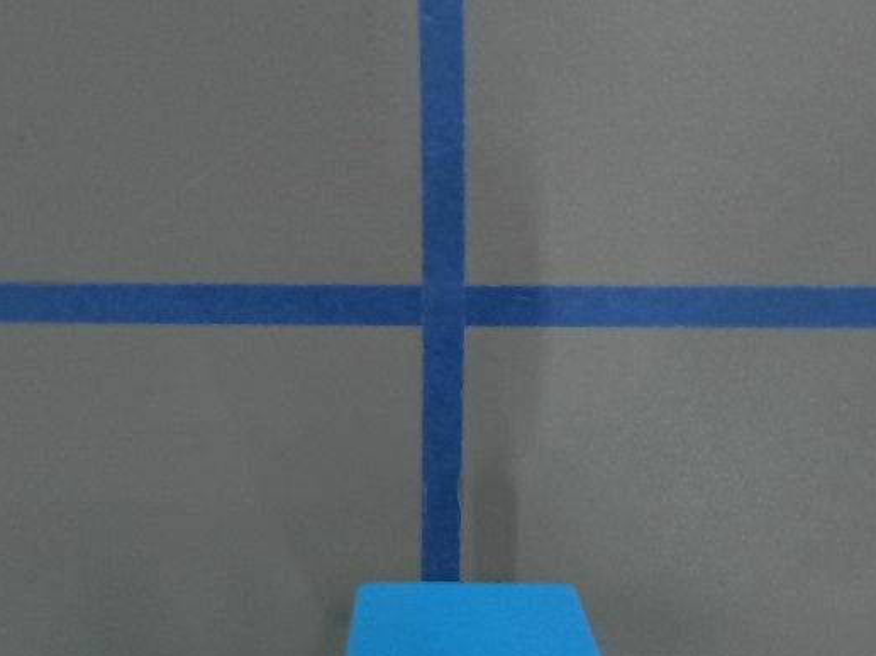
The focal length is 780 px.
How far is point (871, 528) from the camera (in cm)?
19.5
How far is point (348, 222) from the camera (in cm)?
18.5
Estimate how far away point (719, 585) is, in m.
0.199
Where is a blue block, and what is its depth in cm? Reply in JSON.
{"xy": [434, 650], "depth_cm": 14.6}
